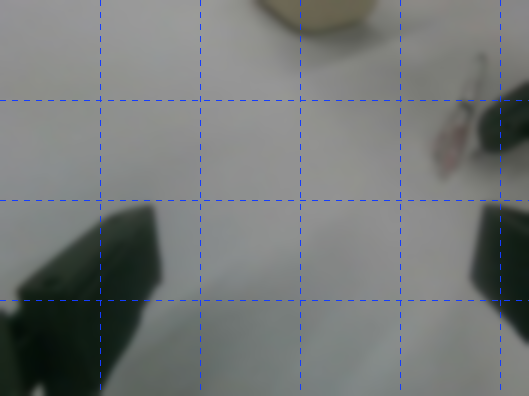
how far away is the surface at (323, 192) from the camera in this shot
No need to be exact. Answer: about 0.17 m
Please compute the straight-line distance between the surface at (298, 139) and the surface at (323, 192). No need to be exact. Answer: about 0.03 m
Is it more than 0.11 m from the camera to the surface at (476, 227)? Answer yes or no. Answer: yes
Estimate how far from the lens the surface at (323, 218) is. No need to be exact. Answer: about 0.16 m
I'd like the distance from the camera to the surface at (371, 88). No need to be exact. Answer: about 0.23 m
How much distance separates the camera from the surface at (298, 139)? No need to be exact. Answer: about 0.19 m
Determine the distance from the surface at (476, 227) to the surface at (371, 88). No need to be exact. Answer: about 0.11 m
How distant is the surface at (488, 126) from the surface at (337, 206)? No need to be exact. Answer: about 0.09 m
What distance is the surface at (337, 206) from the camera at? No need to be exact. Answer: about 0.16 m
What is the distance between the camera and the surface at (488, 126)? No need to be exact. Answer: about 0.18 m
